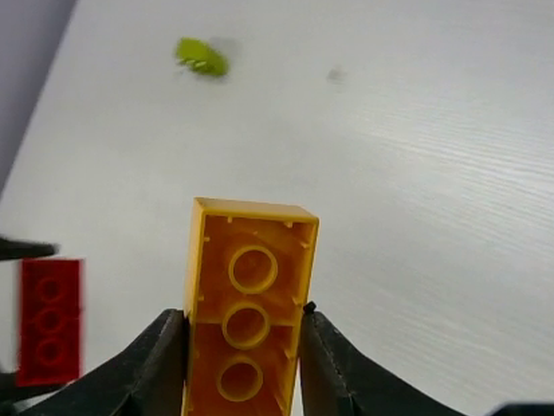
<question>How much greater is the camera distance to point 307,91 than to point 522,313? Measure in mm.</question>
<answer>140</answer>
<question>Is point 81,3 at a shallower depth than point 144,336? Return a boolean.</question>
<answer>False</answer>
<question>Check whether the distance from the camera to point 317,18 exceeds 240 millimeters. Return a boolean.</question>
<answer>True</answer>
